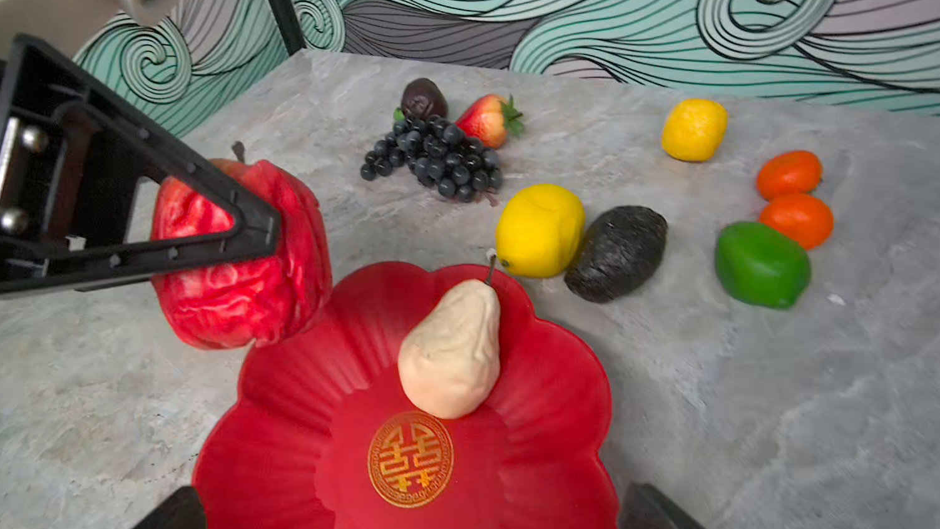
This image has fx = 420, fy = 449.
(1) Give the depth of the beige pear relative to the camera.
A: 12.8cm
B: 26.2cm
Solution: B
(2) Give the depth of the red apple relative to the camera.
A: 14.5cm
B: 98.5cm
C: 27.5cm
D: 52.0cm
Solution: A
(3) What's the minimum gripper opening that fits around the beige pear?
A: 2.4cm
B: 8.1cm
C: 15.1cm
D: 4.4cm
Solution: B
